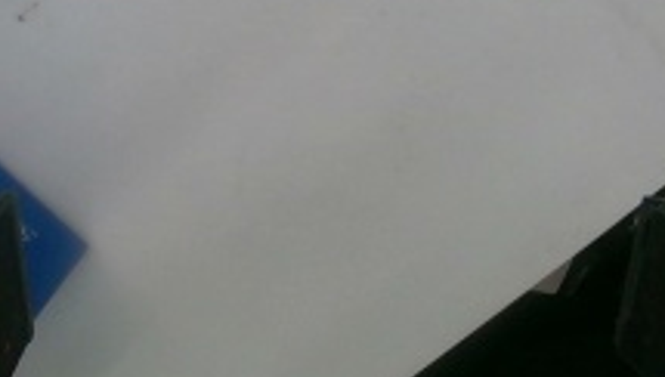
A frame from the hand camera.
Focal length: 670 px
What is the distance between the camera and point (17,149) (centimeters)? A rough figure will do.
The depth is 27 cm.
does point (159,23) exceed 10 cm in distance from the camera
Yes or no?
yes
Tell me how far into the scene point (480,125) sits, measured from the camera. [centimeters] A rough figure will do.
29 cm.
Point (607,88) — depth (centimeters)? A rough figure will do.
I'd estimate 29 cm.
